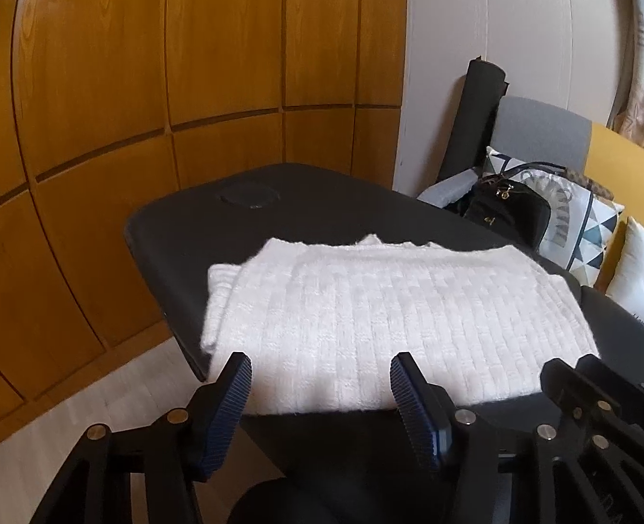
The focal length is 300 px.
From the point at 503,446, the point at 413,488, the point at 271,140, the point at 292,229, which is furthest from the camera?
the point at 271,140

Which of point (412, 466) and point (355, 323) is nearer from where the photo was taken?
point (412, 466)

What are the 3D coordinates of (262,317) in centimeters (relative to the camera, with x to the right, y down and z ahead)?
(-5.9, 5.4, 28.3)

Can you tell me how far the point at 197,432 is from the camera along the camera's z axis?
67mm

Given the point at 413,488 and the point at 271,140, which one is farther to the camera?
the point at 271,140

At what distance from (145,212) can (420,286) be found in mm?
590

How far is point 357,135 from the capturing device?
116.6cm

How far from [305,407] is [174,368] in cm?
77.3

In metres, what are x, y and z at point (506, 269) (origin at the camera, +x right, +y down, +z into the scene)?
(0.258, 0.006, 0.358)

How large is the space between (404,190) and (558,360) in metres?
1.516

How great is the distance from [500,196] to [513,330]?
0.636 metres

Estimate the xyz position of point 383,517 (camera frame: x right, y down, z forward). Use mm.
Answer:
(47, 185, 153)

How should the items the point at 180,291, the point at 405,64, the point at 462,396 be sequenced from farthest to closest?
the point at 405,64 > the point at 180,291 > the point at 462,396

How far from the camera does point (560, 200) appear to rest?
2.181 ft

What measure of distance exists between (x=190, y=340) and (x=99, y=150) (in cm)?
52.6

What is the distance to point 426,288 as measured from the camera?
320mm

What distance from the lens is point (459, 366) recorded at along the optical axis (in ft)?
0.803

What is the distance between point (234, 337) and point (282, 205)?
378 mm

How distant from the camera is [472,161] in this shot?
100.5 cm

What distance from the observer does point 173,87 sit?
56.3 centimetres

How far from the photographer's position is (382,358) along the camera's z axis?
25.3 cm

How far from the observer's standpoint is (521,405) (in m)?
0.219

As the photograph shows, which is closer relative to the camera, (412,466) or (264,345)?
(412,466)
